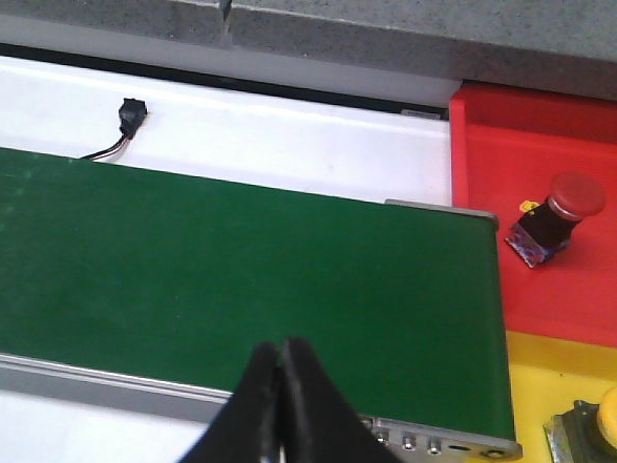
How far must the arm move sideways so the gripper is aligned with the red cap at column 578, row 194?
1: left: 20.7 centimeters 2: right: 20.7 centimeters
Answer: 2: right: 20.7 centimeters
Which of the green conveyor belt at column 84, row 262 and the yellow tray at column 552, row 372 has the smaller distance to the fingertips?
1: the green conveyor belt 2: the yellow tray
Answer: 1: the green conveyor belt
how far do I still have to push forward to be even with the red cap at column 578, row 194
1: 38.3 centimeters 2: 24.6 centimeters
Answer: 2: 24.6 centimeters
